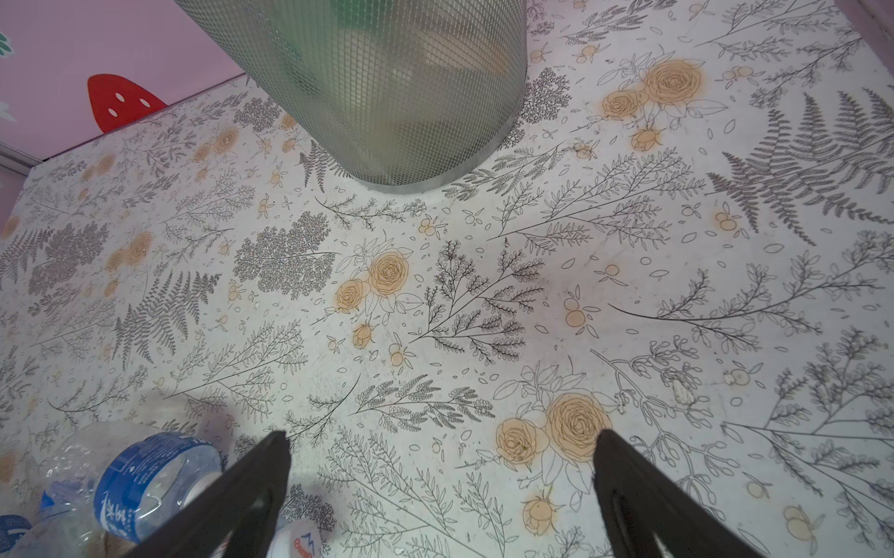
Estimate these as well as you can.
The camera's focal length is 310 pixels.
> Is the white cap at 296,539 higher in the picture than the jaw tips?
No.
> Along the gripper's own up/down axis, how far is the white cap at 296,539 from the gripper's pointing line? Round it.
You need 14 centimetres down.
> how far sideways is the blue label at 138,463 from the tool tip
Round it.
Approximately 22 centimetres to the left.
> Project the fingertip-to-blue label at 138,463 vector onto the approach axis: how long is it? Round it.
8 centimetres or so.
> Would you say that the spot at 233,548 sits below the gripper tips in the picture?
Yes.
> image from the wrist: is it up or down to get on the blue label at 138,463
Down, in the camera frame.
